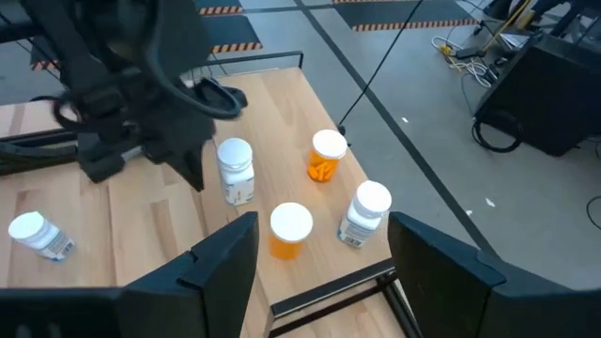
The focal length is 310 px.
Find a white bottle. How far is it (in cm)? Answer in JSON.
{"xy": [372, 201], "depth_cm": 32.9}
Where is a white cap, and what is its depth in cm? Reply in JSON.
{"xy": [291, 215], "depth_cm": 32.5}
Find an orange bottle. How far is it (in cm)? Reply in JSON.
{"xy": [329, 150], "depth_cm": 38.7}
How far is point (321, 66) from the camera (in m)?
2.293
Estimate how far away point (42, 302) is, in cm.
3.5
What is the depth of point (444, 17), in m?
3.078
